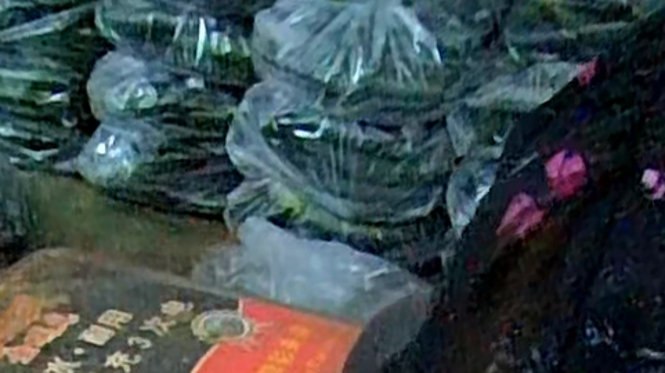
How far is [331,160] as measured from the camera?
149.3cm

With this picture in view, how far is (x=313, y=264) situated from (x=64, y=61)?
0.870m

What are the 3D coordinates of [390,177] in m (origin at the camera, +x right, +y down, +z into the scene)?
(0.088, -0.013, 1.477)

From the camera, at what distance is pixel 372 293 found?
1177 mm

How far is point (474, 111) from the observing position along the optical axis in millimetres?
1453

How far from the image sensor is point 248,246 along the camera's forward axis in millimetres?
1254

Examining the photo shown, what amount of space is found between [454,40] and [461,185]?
0.758 ft

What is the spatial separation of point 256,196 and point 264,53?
247 millimetres

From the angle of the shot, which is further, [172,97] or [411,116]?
[172,97]

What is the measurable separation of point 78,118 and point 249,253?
0.791 m

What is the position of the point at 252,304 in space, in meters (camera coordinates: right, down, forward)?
(-0.070, 0.103, 0.817)

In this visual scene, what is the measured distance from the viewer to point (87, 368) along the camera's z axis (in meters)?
0.699

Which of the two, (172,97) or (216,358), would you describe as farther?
(172,97)

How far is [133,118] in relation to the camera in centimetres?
176.3

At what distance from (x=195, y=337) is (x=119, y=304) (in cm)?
8.4

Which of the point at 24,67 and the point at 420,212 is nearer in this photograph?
the point at 420,212

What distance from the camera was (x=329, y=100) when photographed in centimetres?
149.9

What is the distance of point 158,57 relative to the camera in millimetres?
1740

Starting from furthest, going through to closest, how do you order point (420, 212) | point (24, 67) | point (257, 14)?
point (24, 67), point (257, 14), point (420, 212)

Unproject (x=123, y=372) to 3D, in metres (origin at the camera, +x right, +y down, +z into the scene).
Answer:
(-0.160, 0.143, 0.704)

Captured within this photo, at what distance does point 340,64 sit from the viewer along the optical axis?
1506 millimetres

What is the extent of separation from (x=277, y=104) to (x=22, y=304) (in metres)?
0.805

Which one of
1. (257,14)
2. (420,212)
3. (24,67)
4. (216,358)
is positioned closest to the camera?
(216,358)
